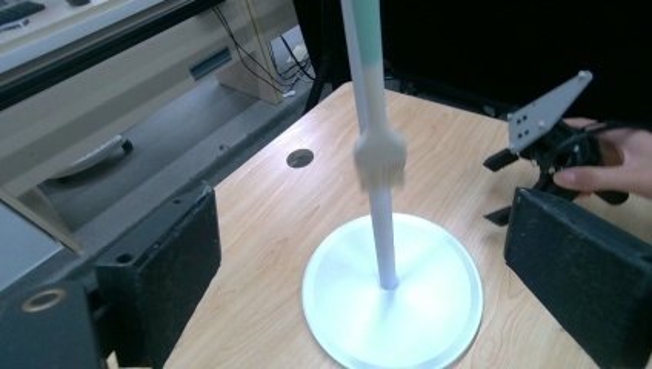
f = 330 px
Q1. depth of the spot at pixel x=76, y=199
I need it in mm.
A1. 1541 mm

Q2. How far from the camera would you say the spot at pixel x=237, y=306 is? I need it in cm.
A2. 42.1 cm

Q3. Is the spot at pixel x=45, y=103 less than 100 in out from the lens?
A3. yes

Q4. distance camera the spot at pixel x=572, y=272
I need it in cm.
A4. 7.4 cm

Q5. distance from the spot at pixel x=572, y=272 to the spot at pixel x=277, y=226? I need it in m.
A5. 0.443 m

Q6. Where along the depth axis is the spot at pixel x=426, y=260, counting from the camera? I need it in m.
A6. 0.407 m

